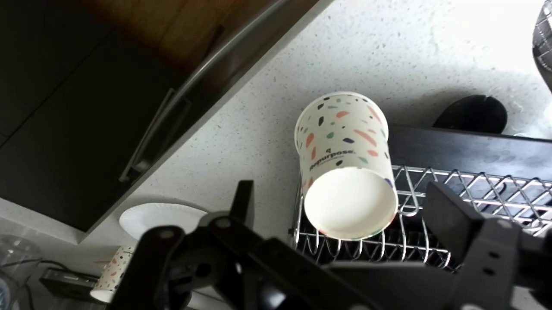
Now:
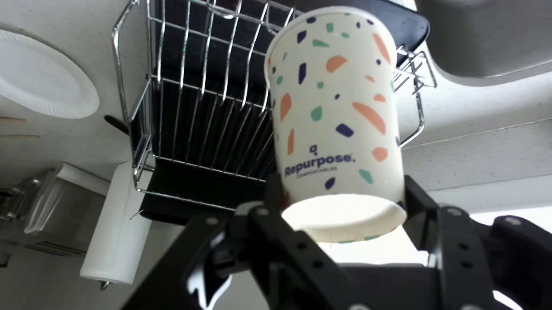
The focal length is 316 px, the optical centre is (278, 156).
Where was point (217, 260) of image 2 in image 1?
on the gripper
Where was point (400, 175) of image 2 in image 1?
moved
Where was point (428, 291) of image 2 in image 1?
on the gripper
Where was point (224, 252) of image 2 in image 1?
on the gripper
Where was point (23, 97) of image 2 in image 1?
hidden
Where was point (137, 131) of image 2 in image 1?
hidden
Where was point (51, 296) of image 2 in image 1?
out of view
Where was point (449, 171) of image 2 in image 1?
out of view
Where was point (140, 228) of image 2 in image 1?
out of view
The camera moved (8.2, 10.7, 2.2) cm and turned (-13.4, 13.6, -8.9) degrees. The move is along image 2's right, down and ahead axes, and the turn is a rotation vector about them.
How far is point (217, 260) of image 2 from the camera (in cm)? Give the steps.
Same point in image 1: it moves with the camera, so can't triangulate
Estimated depth ≈ 11.4 cm
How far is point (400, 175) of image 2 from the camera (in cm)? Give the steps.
Same point in image 1: it moved, so can't triangulate
Estimated depth ≈ 14.9 cm
